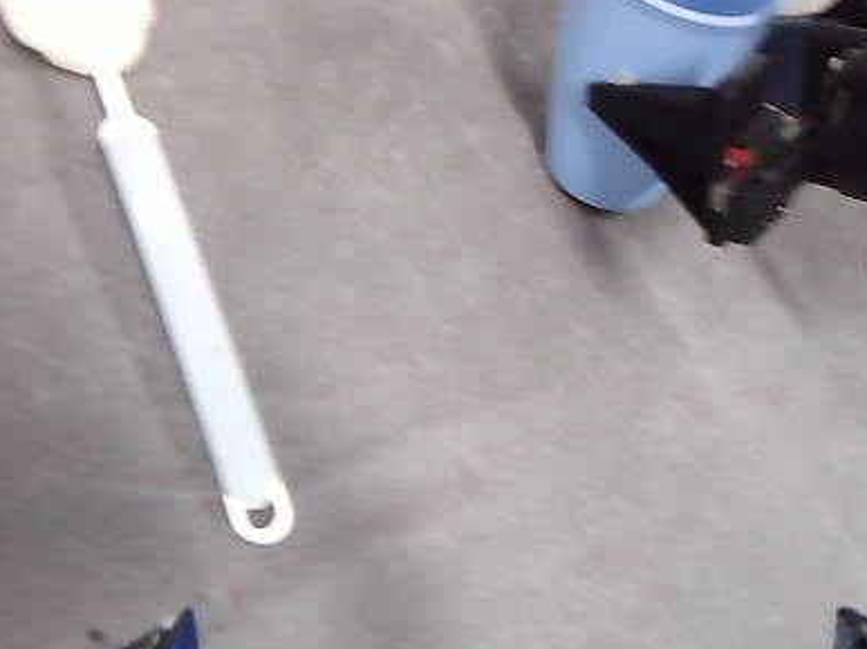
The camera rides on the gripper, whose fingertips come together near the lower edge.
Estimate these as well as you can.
Which way and how far, horizontally and vertically, to line the fingers up with the blue cup? Answer in mm.
50 right; 87 up

Give the horizontal offset in the image from the fingertips to the handle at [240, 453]. Answer in mm.
93 left

Along the line the hand is pointing, how far ahead of the fingertips does the handle lie? Answer in mm.
209

